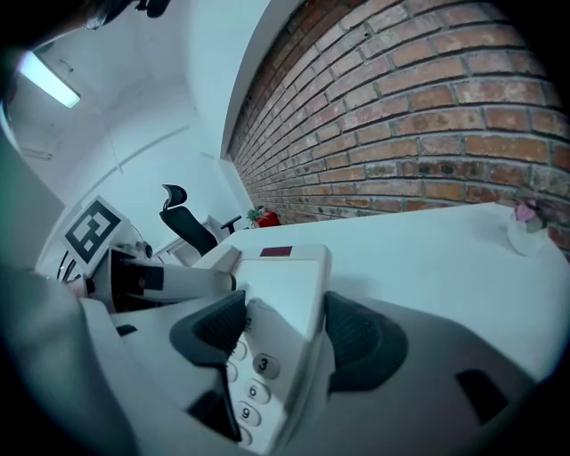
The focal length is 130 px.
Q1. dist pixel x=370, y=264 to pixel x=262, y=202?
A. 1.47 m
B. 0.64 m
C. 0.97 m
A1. A.

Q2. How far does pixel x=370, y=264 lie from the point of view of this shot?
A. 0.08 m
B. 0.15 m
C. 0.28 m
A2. B.

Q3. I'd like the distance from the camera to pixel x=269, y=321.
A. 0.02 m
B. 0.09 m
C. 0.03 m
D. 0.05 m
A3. B.

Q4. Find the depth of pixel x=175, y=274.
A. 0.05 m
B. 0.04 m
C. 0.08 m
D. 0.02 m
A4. C.

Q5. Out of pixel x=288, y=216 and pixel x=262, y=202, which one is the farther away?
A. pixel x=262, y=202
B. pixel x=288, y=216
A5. A.

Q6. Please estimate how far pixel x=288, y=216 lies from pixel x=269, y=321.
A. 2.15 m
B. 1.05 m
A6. B.

